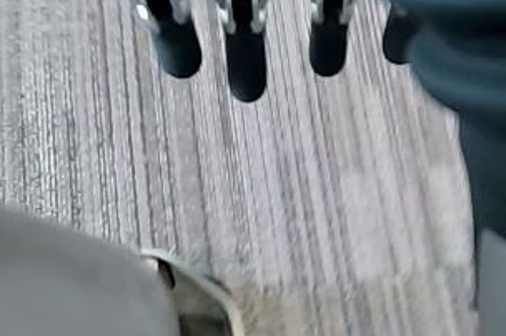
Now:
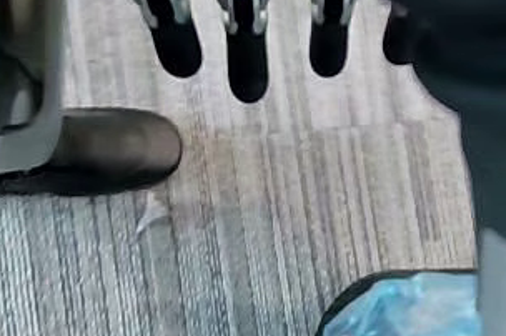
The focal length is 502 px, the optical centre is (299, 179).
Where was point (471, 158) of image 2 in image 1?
on the gripper
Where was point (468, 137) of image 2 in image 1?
on the gripper
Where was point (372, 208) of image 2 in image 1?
out of view
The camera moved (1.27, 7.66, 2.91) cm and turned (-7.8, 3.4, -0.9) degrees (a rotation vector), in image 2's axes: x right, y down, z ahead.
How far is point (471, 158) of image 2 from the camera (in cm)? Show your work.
In image 1: it moves with the camera, so can't triangulate
Depth by eye ≈ 6.3 cm
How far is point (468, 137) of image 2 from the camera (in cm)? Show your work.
In image 1: it moves with the camera, so can't triangulate
Depth by eye ≈ 6.1 cm
